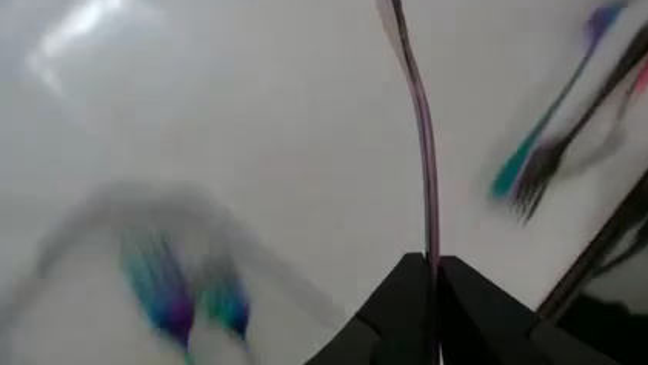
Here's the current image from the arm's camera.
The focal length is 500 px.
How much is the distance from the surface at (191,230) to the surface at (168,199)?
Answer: 2.4 cm
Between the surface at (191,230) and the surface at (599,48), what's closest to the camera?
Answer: the surface at (191,230)
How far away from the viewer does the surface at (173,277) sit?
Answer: 31.9 cm
